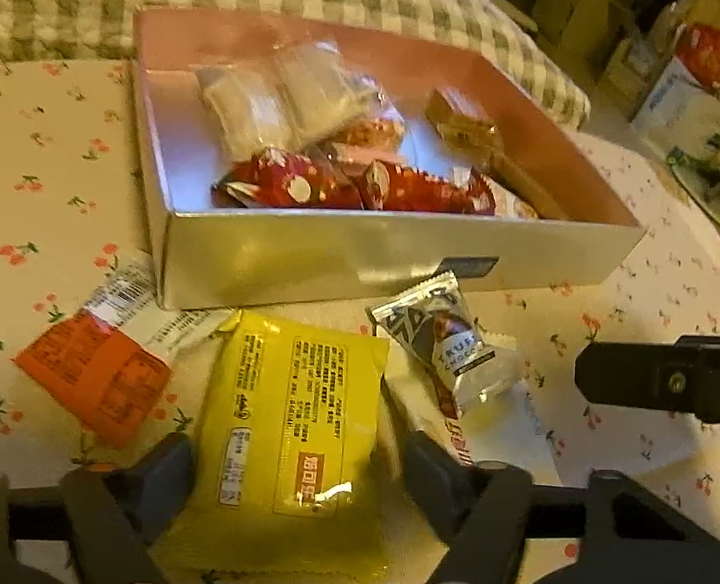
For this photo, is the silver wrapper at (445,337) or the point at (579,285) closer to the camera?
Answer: the silver wrapper at (445,337)
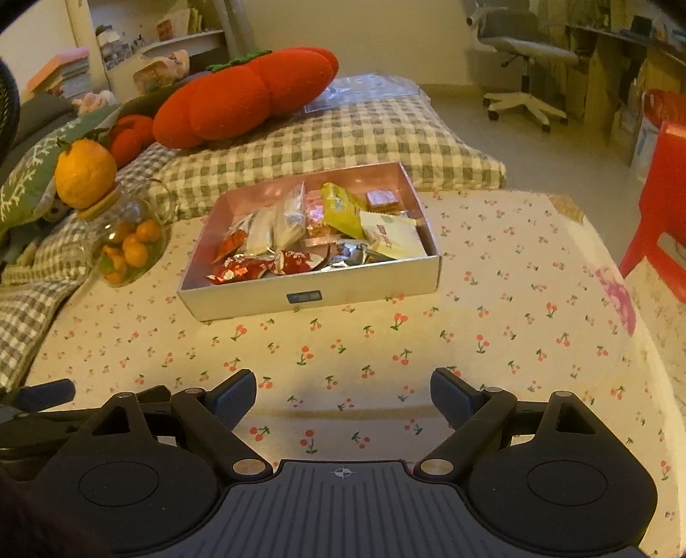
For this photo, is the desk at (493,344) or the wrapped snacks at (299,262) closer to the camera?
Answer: the desk
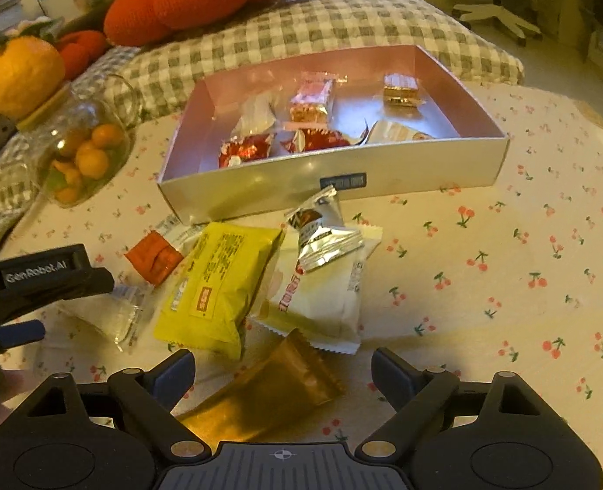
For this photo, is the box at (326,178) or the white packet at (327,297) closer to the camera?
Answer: the white packet
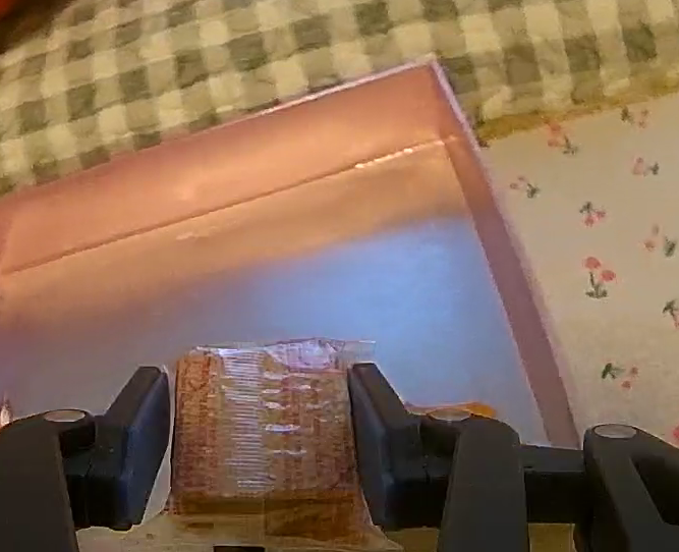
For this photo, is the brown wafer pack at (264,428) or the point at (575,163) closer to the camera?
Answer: the brown wafer pack at (264,428)
